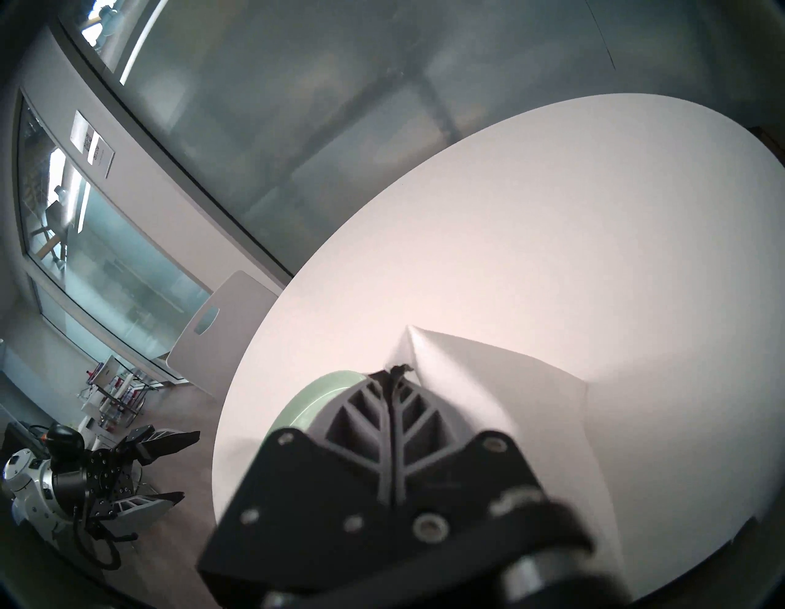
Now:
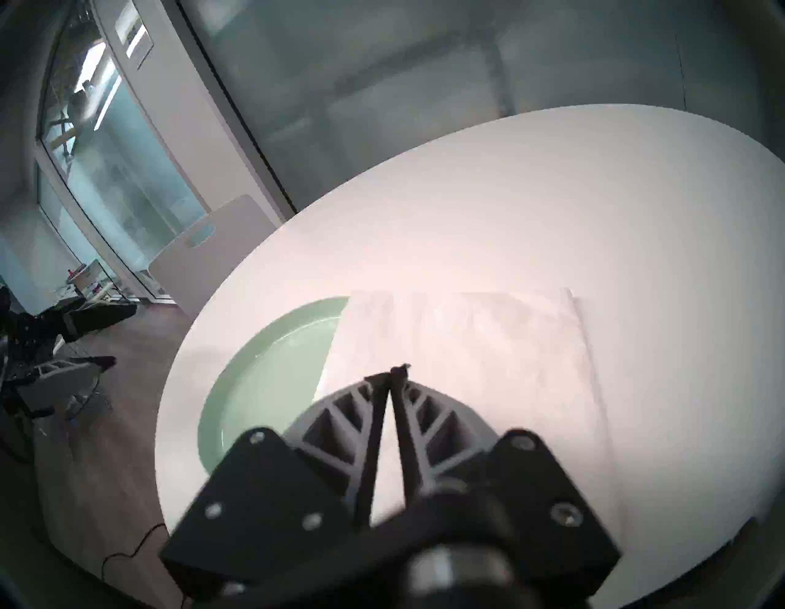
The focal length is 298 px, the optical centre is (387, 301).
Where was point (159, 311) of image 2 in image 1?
[183, 391]
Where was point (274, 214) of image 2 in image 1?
[272, 282]
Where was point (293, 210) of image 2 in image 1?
[289, 275]
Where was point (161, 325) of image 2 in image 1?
[187, 405]
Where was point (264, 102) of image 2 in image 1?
[232, 182]
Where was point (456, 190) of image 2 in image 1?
[419, 237]
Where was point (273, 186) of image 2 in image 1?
[261, 254]
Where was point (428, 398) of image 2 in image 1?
on the gripper
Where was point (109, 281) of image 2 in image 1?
[129, 373]
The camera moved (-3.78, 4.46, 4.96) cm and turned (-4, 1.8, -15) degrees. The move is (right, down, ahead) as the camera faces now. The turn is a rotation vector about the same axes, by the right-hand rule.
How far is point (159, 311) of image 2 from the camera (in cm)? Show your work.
Same point in image 1: (183, 391)
Lens distortion: too large to triangulate
Depth by eye ≈ 320.5 cm
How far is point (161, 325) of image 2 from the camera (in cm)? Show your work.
Same point in image 1: (187, 405)
Lens distortion: too large to triangulate
Depth by eye ≈ 284.8 cm
